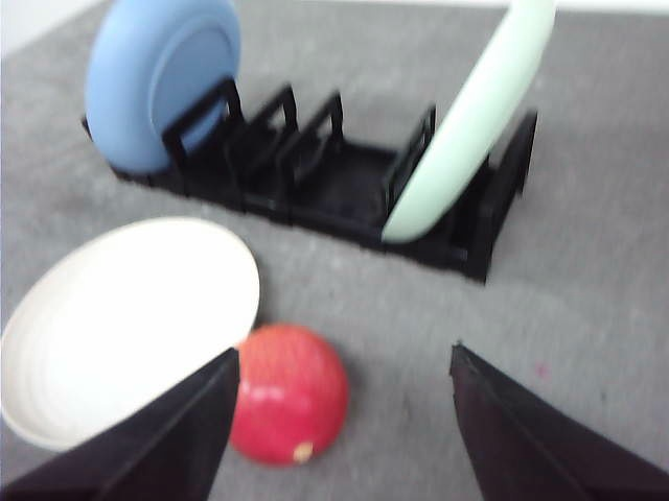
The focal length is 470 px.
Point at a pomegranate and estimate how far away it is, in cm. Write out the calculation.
Pixel: (286, 394)
Edges: (284, 464), (299, 325)
Span in pixels = √((299 - 284)² + (464 - 325)²) = 140 px
True span ≈ 7.6 cm
Depth = focal length × true span / span in pixels = 470 × 7.6 / 140 = 25.5 cm
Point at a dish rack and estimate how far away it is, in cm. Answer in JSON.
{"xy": [344, 183], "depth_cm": 44.7}
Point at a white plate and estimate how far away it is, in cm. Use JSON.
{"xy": [127, 313], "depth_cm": 39.1}
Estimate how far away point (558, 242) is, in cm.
37.1
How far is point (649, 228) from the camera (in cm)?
36.7
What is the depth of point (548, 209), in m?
0.394
